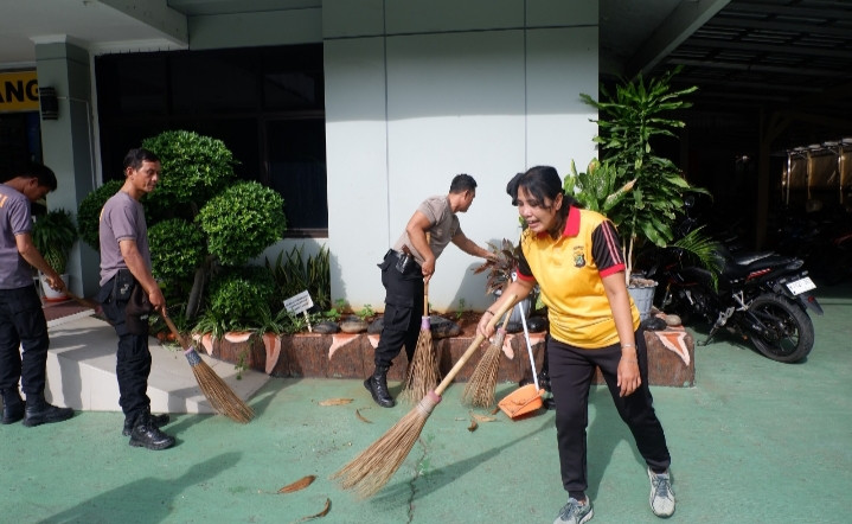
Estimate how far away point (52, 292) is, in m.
6.094
